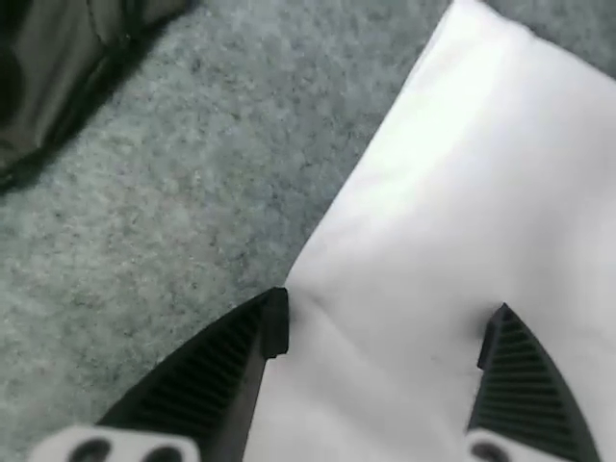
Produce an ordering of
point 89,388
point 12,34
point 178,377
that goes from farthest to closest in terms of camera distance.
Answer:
1. point 89,388
2. point 12,34
3. point 178,377

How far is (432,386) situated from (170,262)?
8.4 centimetres

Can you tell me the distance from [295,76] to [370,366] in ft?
0.274

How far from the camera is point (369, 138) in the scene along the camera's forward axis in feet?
0.383

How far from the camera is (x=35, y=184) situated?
129 mm

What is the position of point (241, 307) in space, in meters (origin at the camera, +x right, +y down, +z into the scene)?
(-0.020, 0.020, 0.115)

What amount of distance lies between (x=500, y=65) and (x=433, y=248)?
0.050 metres

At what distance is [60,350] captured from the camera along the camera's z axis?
136 mm

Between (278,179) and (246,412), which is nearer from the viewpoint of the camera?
(246,412)

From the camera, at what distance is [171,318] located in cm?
13.0

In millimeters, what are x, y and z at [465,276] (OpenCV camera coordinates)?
(40, 12, 118)

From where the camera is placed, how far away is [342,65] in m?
0.116

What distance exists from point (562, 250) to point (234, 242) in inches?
3.51

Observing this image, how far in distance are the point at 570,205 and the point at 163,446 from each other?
108 mm

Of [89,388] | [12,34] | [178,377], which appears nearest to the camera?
[178,377]

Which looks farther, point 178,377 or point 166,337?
point 166,337

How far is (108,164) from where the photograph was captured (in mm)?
125

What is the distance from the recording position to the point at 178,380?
0.089 meters

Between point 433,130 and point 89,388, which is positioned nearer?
point 433,130

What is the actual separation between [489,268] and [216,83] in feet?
0.295

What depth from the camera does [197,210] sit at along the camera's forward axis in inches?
4.90

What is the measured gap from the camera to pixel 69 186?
12.8 cm

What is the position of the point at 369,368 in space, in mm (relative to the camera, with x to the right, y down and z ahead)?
(15, 39, 125)
